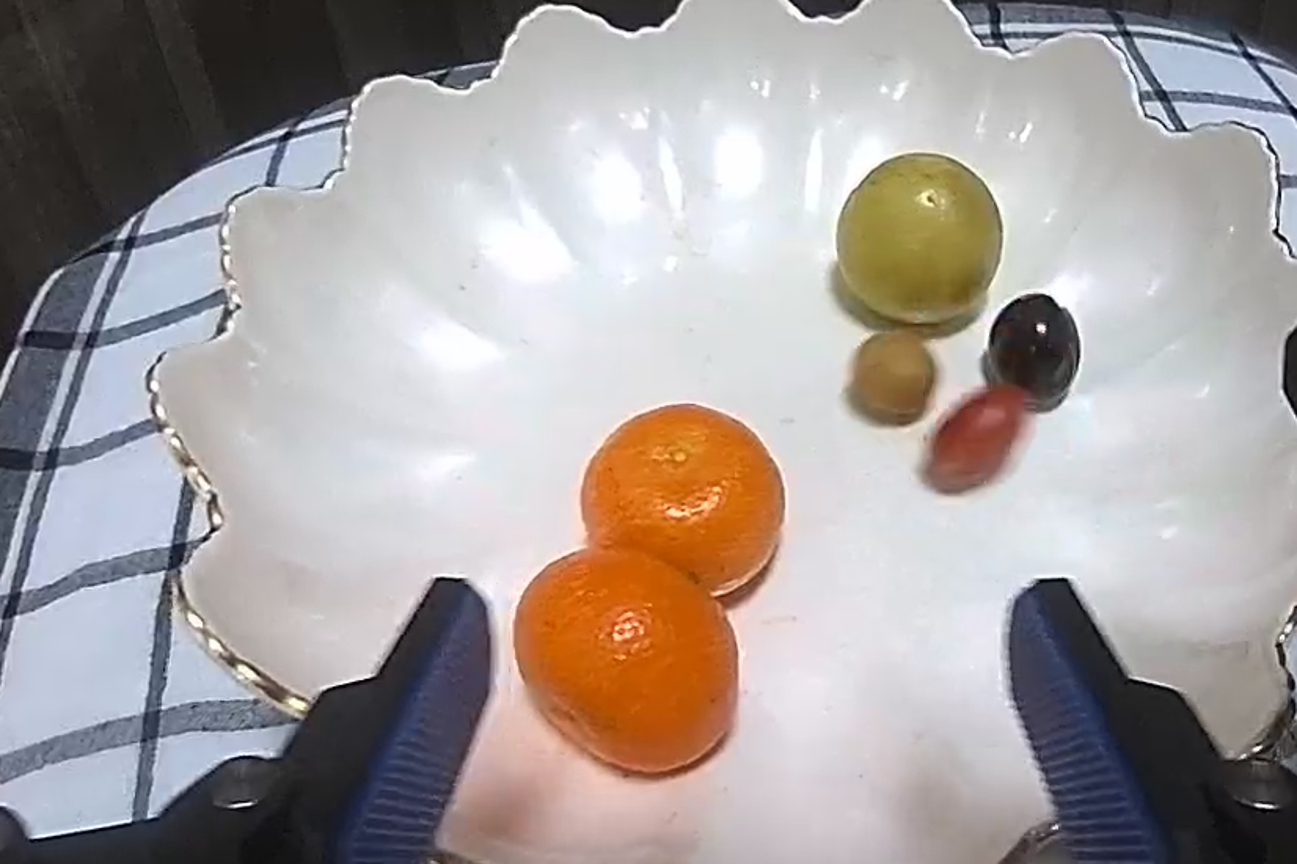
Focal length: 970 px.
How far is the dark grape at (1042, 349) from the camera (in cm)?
26.3
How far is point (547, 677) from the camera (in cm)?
16.6
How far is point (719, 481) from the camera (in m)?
0.20
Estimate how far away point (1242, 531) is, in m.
0.19
